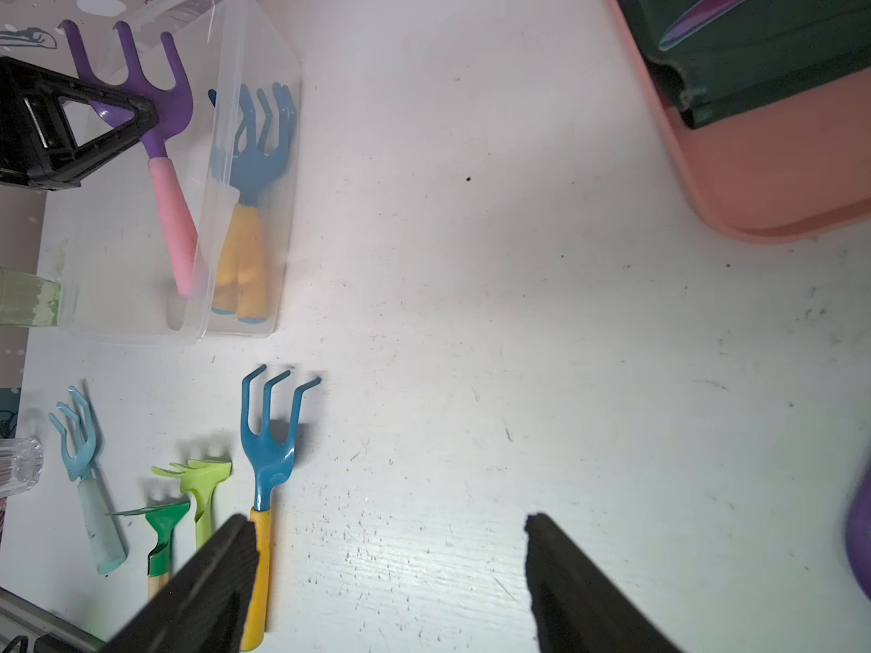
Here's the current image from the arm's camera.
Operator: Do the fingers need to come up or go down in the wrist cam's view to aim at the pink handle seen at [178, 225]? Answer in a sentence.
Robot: In the camera picture, the jaws need to travel toward the pink handle seen at [178, 225] by going up.
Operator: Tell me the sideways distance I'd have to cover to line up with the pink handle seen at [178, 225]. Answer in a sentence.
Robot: Compared with the fingertips, the pink handle seen at [178, 225] sits off to the side by 15.6 cm to the left.
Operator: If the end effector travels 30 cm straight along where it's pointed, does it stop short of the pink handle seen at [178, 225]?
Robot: No
